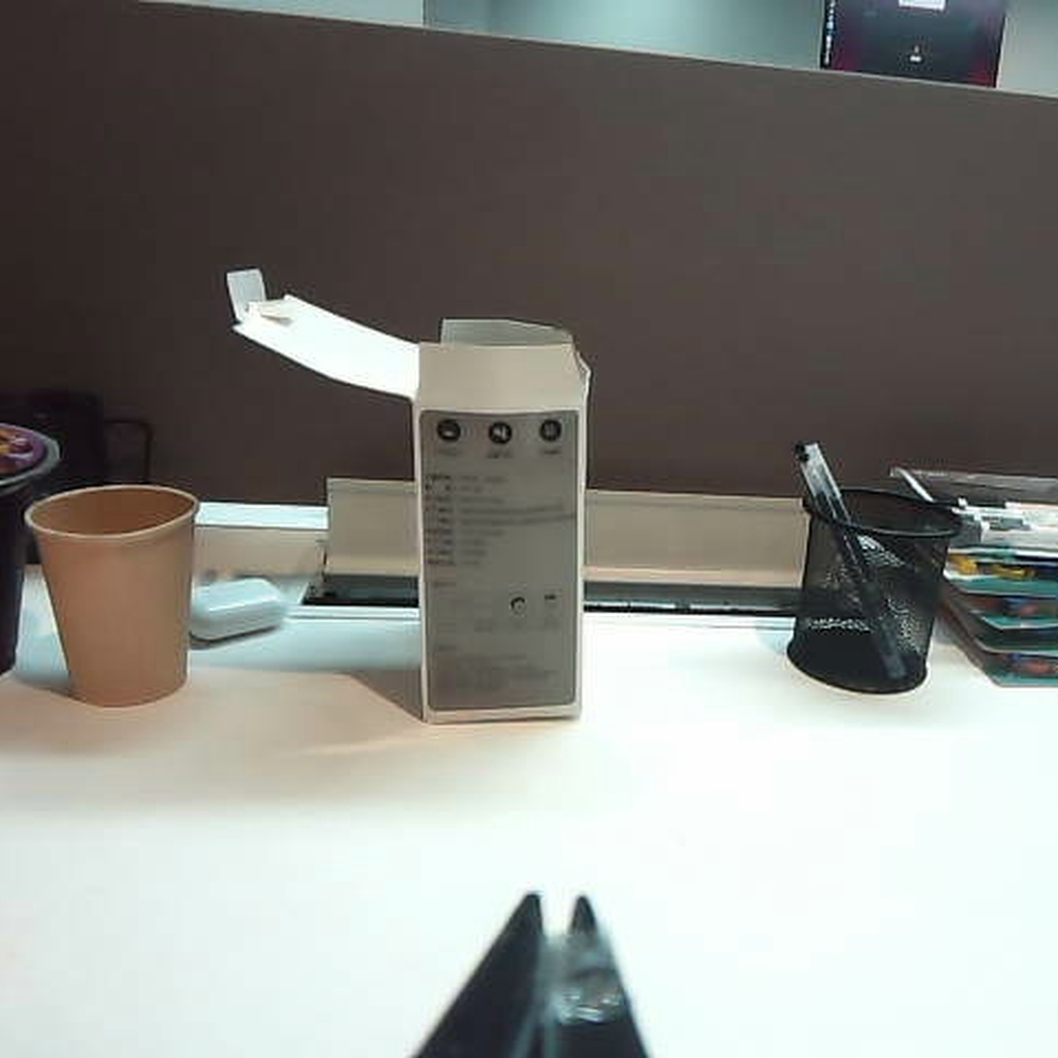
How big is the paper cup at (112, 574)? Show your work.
True size ≈ 11.0 cm
Opposite edges: (112, 486), (112, 704)
Apparent size = 704 - 486 = 218 px
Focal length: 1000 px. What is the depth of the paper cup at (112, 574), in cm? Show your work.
Depth = focal length * true size / apparent size = 1000 * 11.0 / 218 = 50.5 cm
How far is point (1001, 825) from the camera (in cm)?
45.8
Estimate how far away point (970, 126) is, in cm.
68.0
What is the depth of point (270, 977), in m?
0.339
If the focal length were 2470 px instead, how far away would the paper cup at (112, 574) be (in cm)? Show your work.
Depth = focal length * true size / apparent size = 2470 * 11.0 / 218 = 124.6 cm
